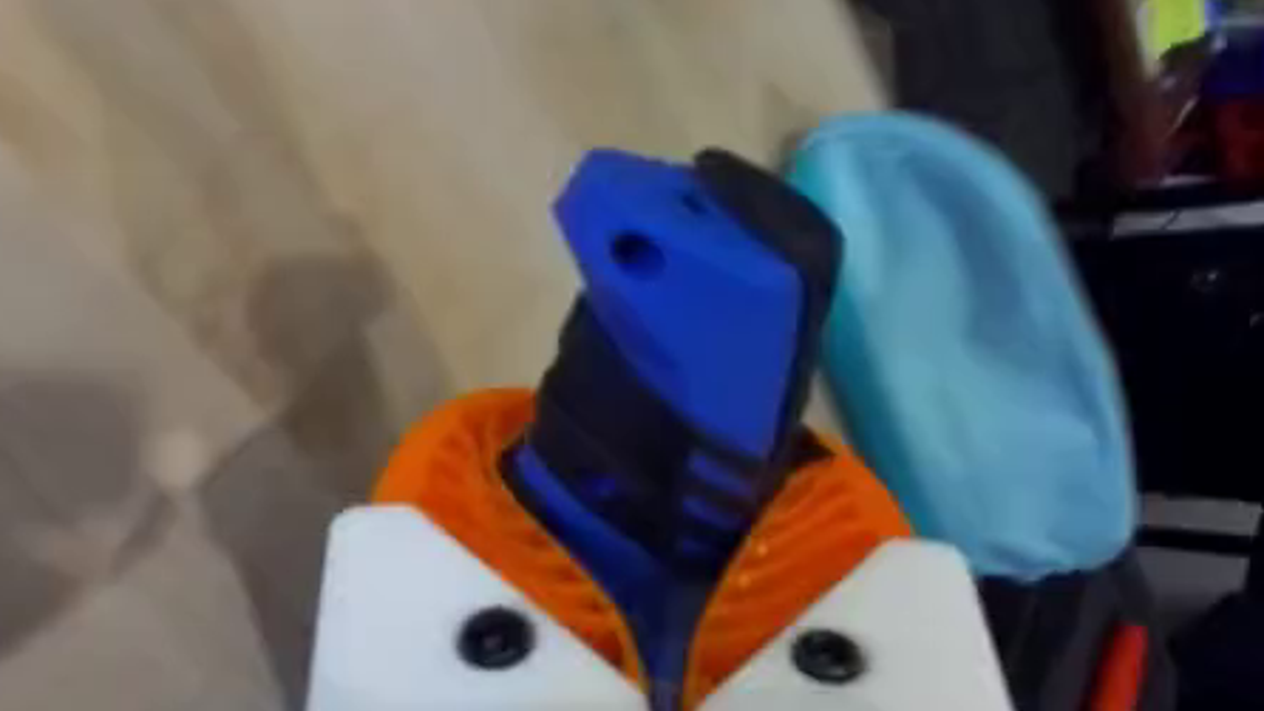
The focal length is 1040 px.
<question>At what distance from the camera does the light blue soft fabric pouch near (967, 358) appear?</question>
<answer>Roughly 40 cm.</answer>
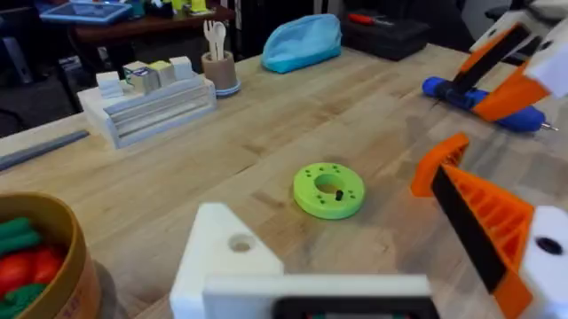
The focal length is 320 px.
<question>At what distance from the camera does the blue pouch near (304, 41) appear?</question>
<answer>Roughly 72 cm.</answer>
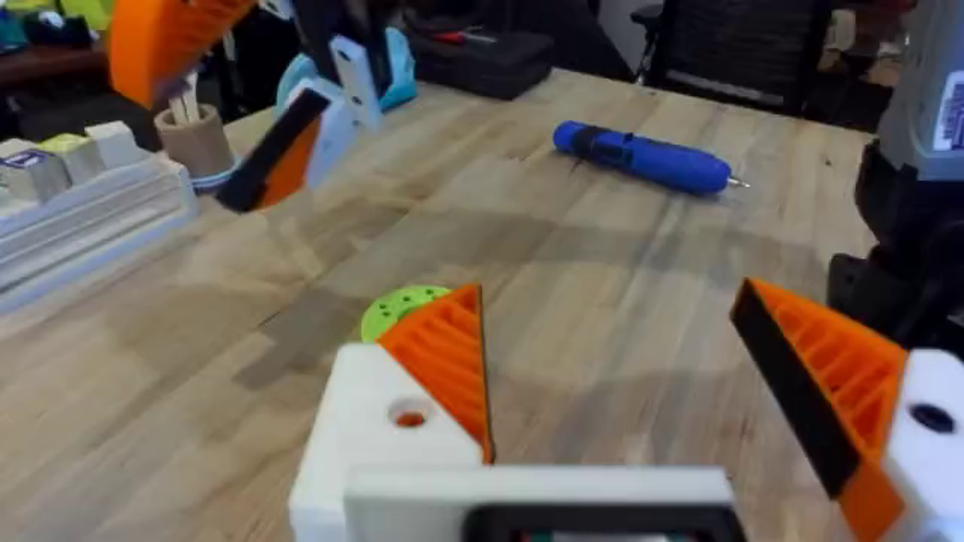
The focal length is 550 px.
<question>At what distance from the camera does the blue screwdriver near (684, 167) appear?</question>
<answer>Roughly 59 cm.</answer>
